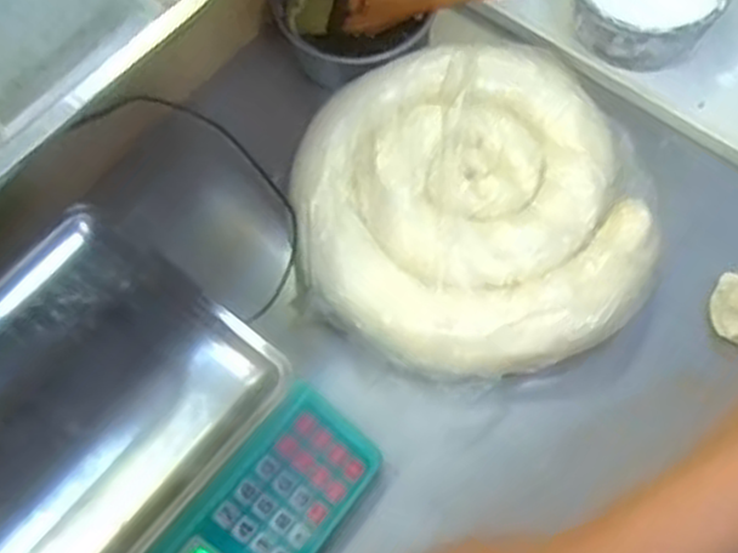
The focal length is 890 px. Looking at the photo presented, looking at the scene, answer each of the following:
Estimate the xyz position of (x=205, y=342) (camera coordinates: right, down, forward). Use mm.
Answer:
(-105, 43, 589)

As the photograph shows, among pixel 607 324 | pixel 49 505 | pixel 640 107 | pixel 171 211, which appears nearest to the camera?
pixel 49 505

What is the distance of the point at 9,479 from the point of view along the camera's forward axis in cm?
57.8

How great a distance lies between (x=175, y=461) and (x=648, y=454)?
359 millimetres

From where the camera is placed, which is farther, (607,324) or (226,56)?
(226,56)

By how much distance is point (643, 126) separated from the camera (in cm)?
76.4

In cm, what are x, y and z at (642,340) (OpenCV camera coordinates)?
(23.0, 5.4, 73.4)

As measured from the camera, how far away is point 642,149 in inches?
30.31

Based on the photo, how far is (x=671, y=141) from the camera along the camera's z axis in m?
0.756

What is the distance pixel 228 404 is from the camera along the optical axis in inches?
22.59

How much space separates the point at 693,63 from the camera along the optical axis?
753 millimetres

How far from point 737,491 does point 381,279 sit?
0.352 meters

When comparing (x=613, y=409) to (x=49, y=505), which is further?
(x=613, y=409)

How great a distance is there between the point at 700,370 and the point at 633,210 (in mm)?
157

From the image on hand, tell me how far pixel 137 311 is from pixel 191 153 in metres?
0.262

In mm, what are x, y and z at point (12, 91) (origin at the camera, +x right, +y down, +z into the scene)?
(-204, -106, 533)

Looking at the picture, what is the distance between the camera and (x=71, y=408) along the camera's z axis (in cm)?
59.4

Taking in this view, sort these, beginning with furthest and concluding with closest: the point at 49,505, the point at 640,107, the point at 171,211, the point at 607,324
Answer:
the point at 171,211 → the point at 640,107 → the point at 607,324 → the point at 49,505

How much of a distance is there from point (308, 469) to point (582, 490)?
0.716 feet

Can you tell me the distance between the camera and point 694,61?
0.754 meters

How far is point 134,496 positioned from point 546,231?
33.5 cm

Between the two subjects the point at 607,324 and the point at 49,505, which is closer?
the point at 49,505

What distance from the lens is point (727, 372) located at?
2.260 feet
